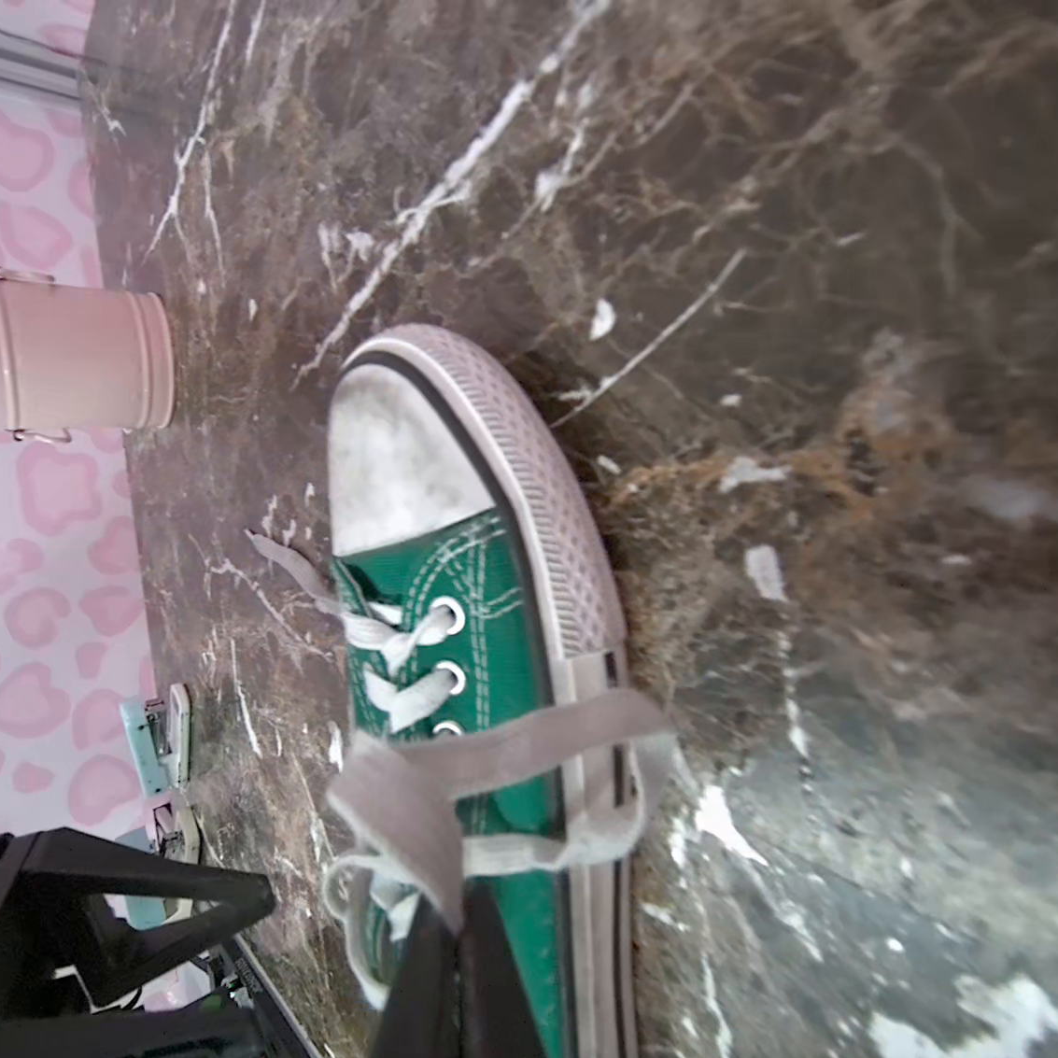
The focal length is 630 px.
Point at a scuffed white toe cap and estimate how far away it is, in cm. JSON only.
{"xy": [405, 484], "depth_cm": 16.1}
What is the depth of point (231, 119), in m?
0.318
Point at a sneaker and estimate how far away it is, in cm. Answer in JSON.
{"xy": [473, 581], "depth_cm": 15.4}
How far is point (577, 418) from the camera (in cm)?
16.4
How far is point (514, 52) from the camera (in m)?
0.165
